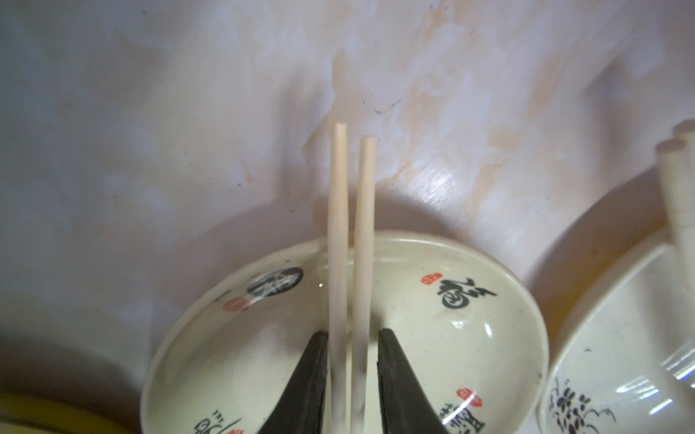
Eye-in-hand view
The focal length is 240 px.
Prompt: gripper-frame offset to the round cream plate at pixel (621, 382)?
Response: 14.9 cm to the right, 5.2 cm down and 1.6 cm forward

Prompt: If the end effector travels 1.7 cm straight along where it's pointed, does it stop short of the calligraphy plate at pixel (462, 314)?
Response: no

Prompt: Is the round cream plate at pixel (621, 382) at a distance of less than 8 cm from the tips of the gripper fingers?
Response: no

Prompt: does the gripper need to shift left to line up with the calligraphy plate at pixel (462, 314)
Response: no

